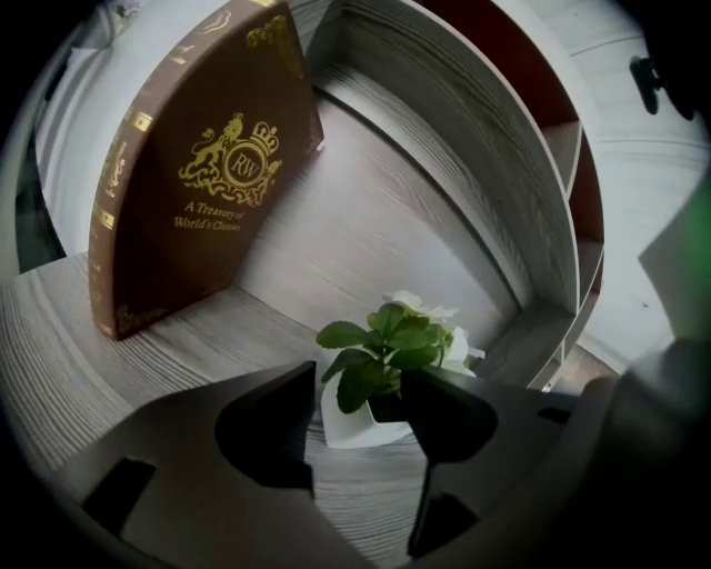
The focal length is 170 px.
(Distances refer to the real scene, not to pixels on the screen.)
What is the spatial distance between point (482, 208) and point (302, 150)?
0.844ft

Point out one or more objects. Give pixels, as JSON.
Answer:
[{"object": "leaves", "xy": [382, 340]}, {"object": "small white pot", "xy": [353, 420]}, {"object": "brown book", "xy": [188, 179]}]

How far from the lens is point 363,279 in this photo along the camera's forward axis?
23.7 cm

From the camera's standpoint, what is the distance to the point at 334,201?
19.4 cm

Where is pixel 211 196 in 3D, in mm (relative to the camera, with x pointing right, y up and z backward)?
(-101, 60, -86)

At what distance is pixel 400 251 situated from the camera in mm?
231

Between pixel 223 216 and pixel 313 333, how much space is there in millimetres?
191

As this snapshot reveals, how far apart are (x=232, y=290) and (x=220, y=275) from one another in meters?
0.042

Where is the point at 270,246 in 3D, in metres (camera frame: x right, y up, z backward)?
(-0.113, 0.048, -0.199)

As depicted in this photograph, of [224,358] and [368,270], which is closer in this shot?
[224,358]

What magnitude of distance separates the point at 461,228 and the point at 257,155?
0.272m

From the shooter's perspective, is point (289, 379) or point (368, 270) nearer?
point (289, 379)

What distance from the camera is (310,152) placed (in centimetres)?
15.8

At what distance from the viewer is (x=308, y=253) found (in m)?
0.212

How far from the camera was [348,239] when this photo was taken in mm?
214

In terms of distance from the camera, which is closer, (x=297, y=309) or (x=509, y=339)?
(x=297, y=309)

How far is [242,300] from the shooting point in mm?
194

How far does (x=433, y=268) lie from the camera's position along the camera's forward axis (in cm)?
24.9
